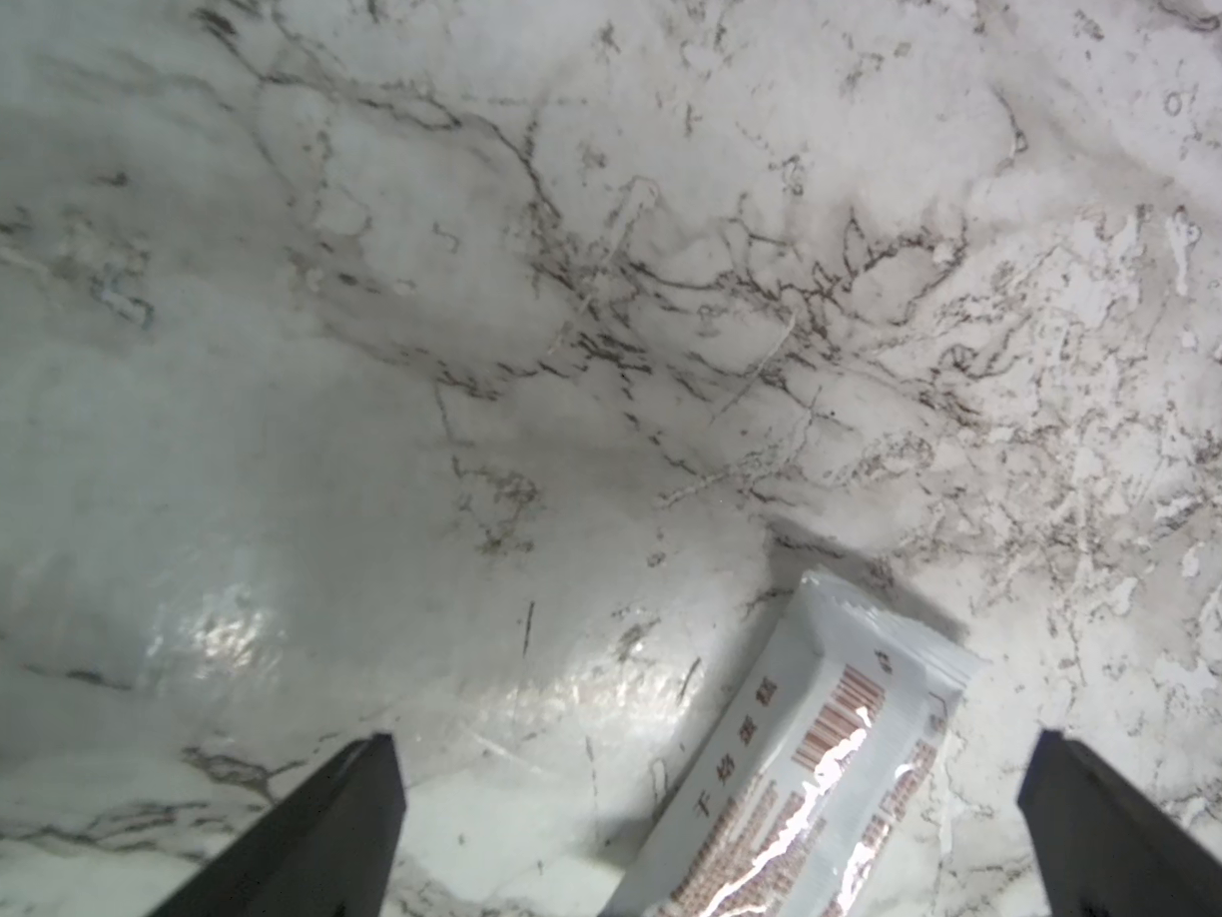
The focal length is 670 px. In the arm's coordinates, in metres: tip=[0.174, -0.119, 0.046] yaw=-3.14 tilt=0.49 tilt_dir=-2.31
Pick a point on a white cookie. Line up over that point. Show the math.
White cookie: at (793, 789)
Where the gripper would land: (635, 643)
Error right in the image ≈ 0.027 m
Error up in the image ≈ -0.024 m
Image right, in the arm's axes = (cos(yaw), sin(yaw)) = (cos(-3.14), sin(-3.14)) = (-1.000, -0.002)
Image up, in the arm's axes = (-sin(yaw), cos(yaw)) = (0.002, -1.000)
Move = error right · image right + error up · image up = 0.027 · (-1.000, -0.002) + (-0.024) · (0.002, -1.000) = (-0.027, 0.024) m
Goal = tip + move = (0.174, -0.119) + (-0.027, 0.024) = (0.147, -0.095) m
Distance to move = √((-0.027)² + 0.024²) = 0.036 m
Already lined up (within 0.02 m)? 0.036 ≥ 0.02, so no
